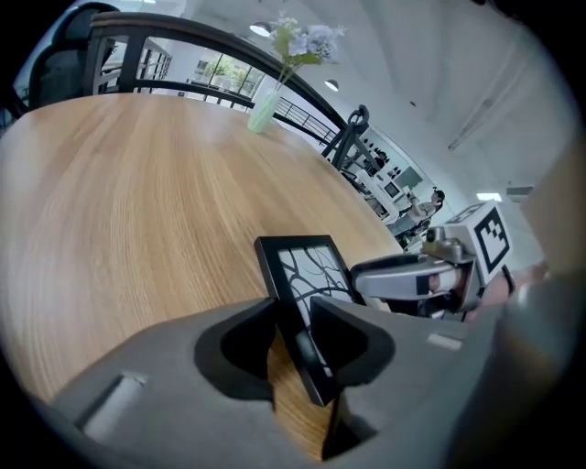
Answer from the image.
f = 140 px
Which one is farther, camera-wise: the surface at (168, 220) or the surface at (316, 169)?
surface at (316, 169)
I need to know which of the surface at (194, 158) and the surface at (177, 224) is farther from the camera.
surface at (194, 158)
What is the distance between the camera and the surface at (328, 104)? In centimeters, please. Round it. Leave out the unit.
69
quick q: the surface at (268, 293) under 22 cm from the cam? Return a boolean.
true
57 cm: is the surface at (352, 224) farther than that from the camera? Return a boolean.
false
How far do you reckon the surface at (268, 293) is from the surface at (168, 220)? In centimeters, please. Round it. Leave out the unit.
11
